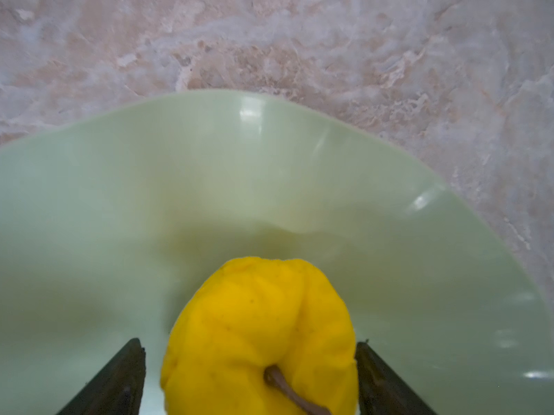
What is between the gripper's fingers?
A lumpy yellow object with a brown stem.

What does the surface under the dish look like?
It has a mottled, marble-like pattern in pinkish beige and grey.

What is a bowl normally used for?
A bowl is normally used for holding or serving food.

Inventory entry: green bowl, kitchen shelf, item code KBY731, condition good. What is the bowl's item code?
The bowl's item code is KBY731.

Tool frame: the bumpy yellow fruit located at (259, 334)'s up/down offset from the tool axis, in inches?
up: 0.9

